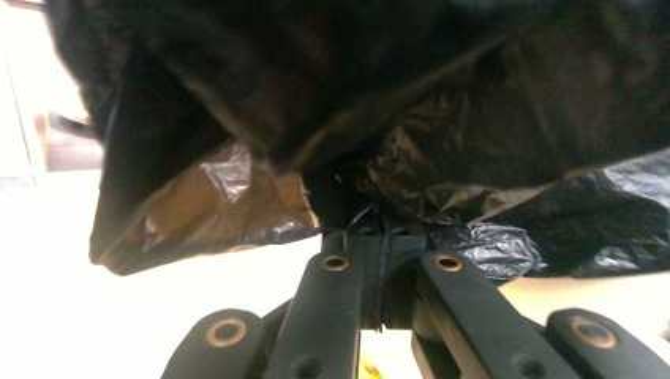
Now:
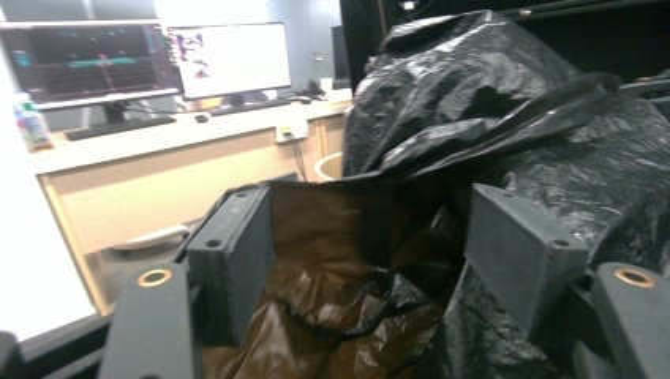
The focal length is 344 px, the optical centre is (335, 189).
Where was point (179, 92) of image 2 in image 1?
out of view
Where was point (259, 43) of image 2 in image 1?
out of view
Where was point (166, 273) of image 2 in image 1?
on the gripper
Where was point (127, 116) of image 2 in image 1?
out of view
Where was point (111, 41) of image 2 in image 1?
out of view
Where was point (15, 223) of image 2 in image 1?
out of view
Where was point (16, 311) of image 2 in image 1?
out of view
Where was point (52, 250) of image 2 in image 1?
out of view
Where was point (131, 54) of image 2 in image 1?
out of view
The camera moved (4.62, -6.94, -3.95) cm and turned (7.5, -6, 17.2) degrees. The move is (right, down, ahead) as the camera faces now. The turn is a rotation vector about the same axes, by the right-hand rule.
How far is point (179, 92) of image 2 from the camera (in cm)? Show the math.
In image 1: out of view, so can't triangulate
Depth by eye: about 175.9 cm
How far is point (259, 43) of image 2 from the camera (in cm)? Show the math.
In image 1: out of view, so can't triangulate
Depth by eye: about 191.0 cm
